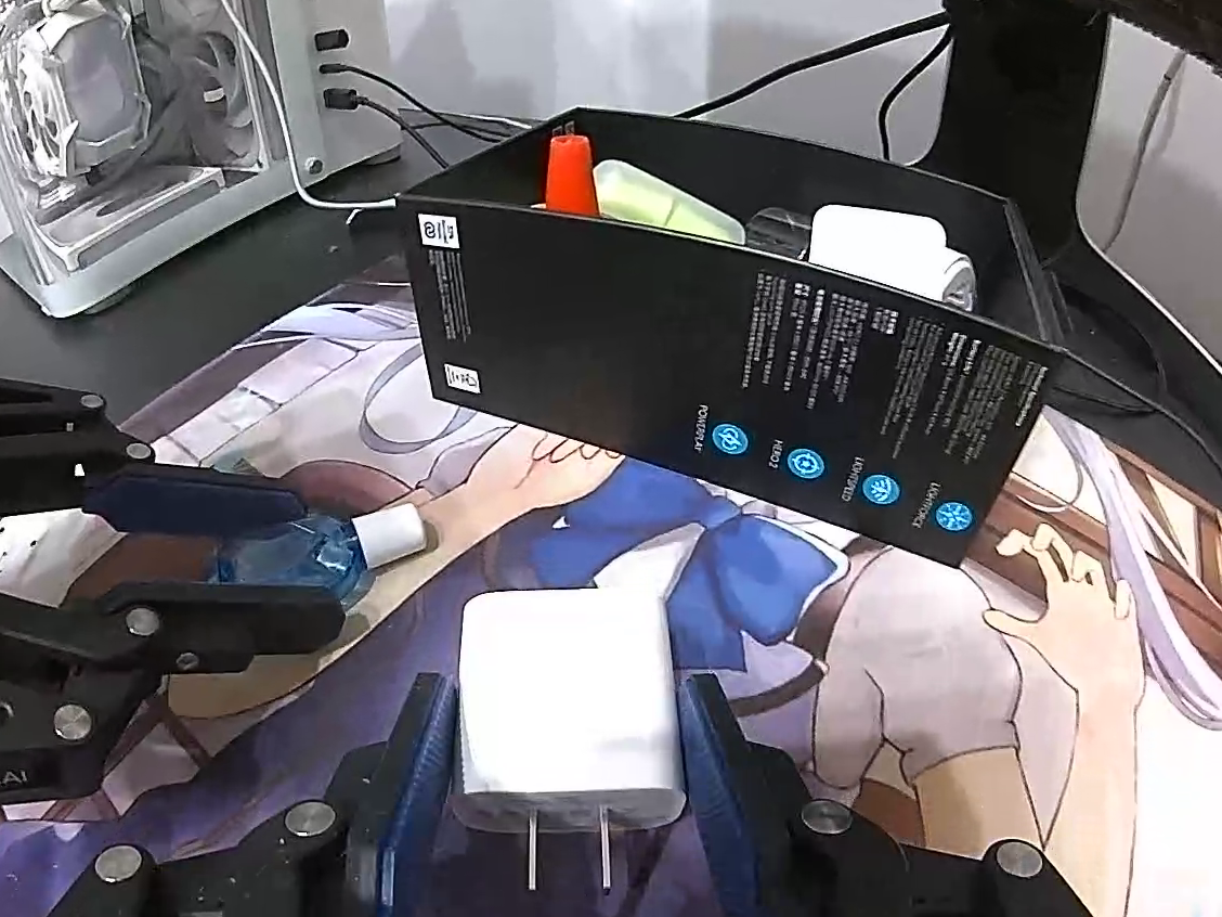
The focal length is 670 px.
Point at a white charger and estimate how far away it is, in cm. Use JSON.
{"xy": [568, 725], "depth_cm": 11.3}
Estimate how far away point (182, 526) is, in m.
0.15
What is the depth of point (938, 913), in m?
0.06
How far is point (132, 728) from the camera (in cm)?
13.8
